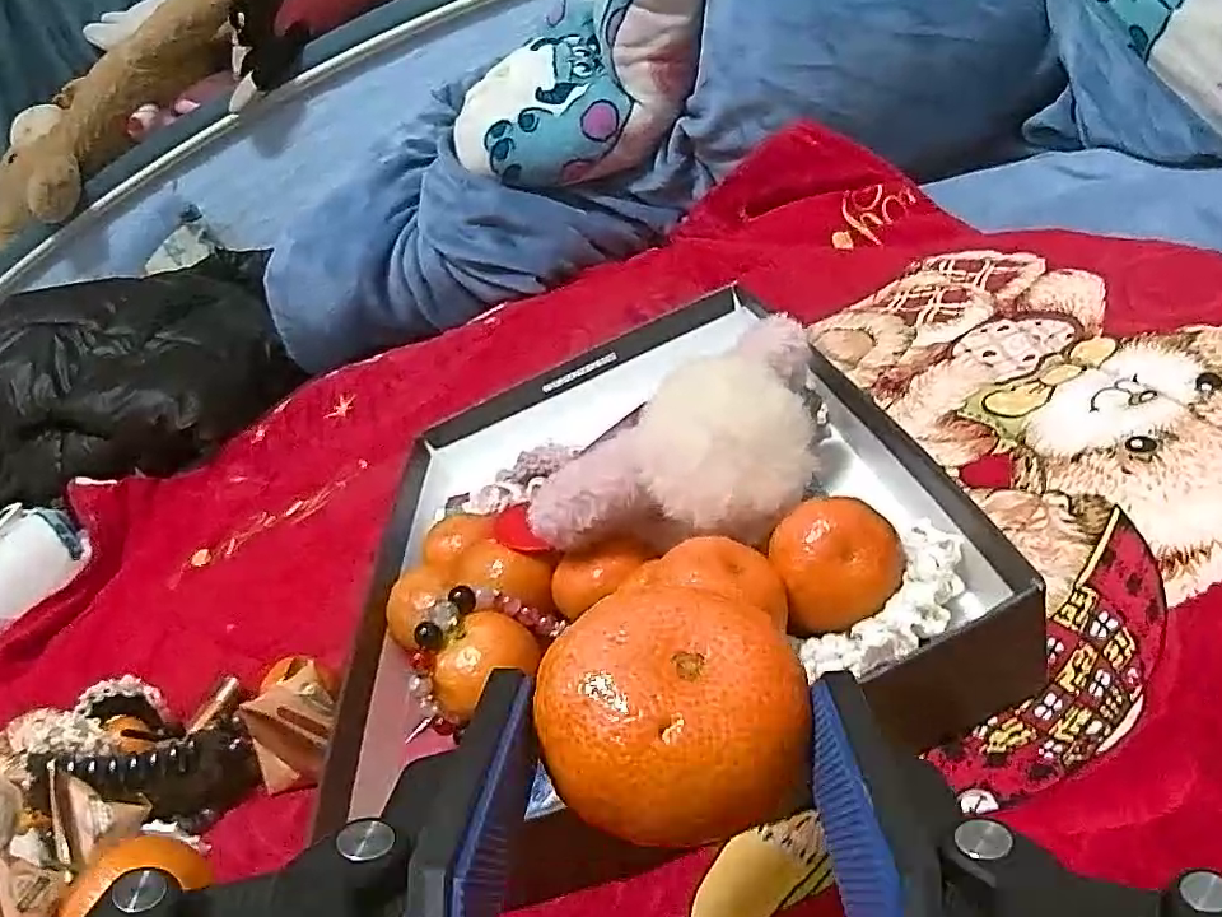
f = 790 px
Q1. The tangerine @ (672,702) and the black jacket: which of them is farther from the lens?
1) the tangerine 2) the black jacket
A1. 2

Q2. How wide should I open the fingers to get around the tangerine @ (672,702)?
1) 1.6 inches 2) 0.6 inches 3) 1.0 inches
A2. 1

